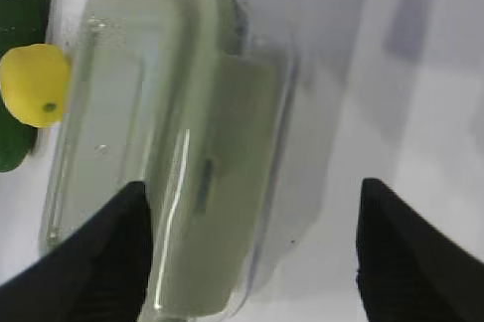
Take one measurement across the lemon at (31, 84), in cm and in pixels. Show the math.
Real size ≈ 5.3 cm
Edge pixels: (23, 123), (41, 43)
Apparent size = √((41 − 23)² + (123 − 43)²) = 82 px
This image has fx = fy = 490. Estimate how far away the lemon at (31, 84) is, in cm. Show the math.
Distance from the camera = focal length × real size ÷ apparent size = 490 × 5.3 ÷ 82 = 31.7 cm
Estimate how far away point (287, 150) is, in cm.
19.4
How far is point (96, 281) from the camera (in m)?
0.083
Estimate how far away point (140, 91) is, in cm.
16.7
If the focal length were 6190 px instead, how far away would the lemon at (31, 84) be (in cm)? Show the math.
Distance from the camera = focal length × real size ÷ apparent size = 6190 × 5.3 ÷ 82 = 400.1 cm
